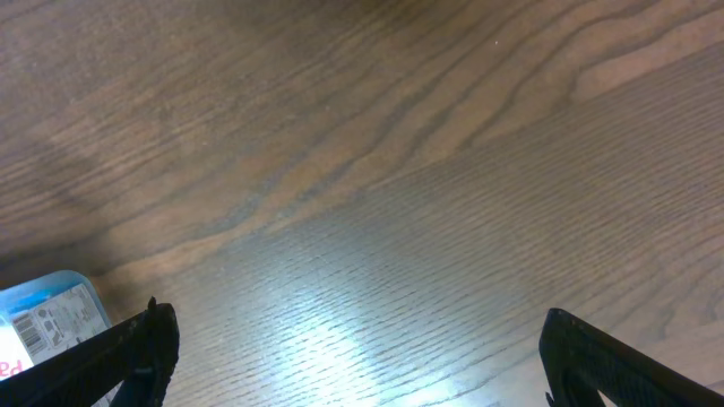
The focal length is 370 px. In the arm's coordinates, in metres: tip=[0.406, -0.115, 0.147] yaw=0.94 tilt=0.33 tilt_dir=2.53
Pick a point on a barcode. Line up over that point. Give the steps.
Barcode: pixel (31, 338)
Where the gripper would land: (360, 230)
Error right in the image: about -0.186 m
Error up in the image: about -0.055 m
Image right, in the arm's axes = (cos(yaw), sin(yaw)) = (cos(0.94), sin(0.94)) = (0.590, 0.808)
Image up, in the arm's axes = (-sin(yaw), cos(yaw)) = (-0.808, 0.590)
Move = error right * image right + error up * image up = -0.186 * (0.590, 0.808) + (-0.055) * (-0.808, 0.590) = (-0.065, -0.183) m
Goal = tip + move = (0.406, -0.115) + (-0.065, -0.183) = (0.341, -0.298) m
Length of the move = sqrt((-0.065)^2 + (-0.183)^2) = 0.194 m
Already lined up (within 0.02 m)? 0.194 >= 0.02, so no
